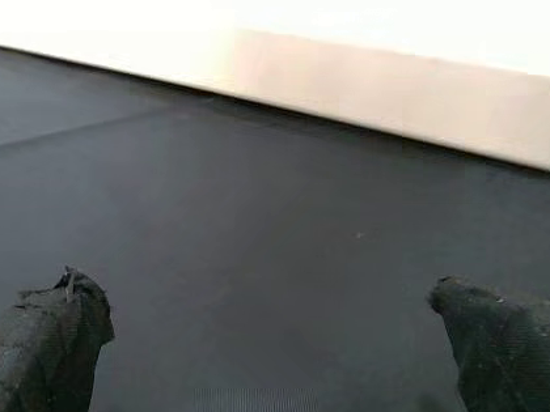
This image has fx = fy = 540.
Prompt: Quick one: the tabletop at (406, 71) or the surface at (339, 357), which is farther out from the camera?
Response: tabletop at (406, 71)

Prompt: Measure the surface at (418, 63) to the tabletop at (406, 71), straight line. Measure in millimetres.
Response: 6

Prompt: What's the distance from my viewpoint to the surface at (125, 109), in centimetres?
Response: 29.1

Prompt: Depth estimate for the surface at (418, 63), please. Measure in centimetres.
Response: 24.1

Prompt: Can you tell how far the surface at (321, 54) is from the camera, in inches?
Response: 10.2

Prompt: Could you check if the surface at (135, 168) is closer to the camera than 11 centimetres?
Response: No

